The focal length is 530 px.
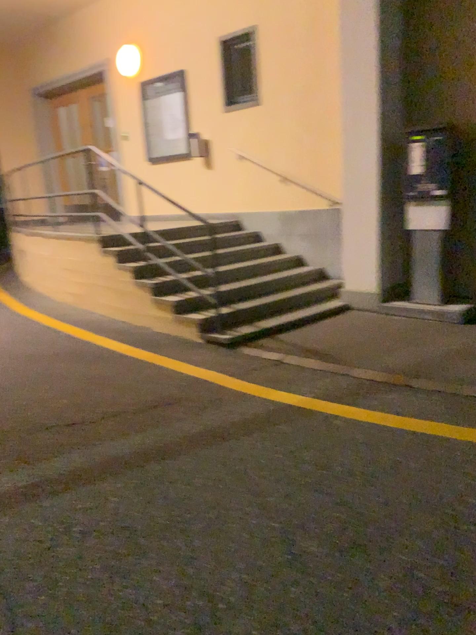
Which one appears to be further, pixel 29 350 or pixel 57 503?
pixel 29 350

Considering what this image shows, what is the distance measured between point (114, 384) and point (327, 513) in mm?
2066

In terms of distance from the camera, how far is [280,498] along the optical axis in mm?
2473

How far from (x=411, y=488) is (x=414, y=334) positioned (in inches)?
87.8

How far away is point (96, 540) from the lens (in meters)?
2.26

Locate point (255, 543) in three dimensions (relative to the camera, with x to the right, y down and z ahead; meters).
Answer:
(0.08, 0.96, 2.19)

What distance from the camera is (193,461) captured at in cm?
283

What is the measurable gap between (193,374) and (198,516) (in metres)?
1.74

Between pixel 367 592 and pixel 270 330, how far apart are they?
3.06 meters

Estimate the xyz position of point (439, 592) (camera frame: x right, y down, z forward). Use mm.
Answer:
(722, 1009, 1891)

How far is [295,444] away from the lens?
296 centimetres

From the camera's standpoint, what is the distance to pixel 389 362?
401cm

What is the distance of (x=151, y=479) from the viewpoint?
8.81ft

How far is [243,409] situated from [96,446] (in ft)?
3.13

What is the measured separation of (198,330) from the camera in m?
4.82

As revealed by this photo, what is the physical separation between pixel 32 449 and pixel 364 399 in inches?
81.0

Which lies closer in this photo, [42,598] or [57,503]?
[42,598]

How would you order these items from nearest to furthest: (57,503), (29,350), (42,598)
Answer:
(42,598) < (57,503) < (29,350)

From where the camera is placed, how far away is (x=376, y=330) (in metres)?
4.70

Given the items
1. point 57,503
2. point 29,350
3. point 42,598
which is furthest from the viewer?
point 29,350

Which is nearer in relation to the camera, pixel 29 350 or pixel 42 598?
pixel 42 598

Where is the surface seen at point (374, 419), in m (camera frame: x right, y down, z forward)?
(0.83, 0.65, 3.19)

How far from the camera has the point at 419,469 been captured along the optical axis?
2.65 metres
